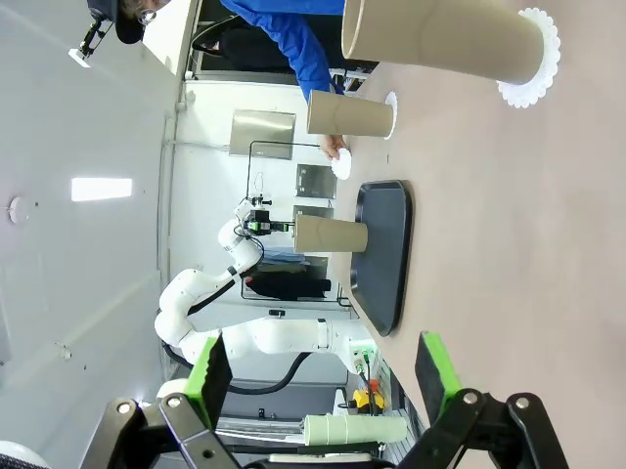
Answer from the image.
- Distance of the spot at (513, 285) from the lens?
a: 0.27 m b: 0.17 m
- a
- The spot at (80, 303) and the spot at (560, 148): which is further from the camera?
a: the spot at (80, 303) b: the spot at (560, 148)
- a
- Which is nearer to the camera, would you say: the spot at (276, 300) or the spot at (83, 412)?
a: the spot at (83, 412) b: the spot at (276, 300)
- a
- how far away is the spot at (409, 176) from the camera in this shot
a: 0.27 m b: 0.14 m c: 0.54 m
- c
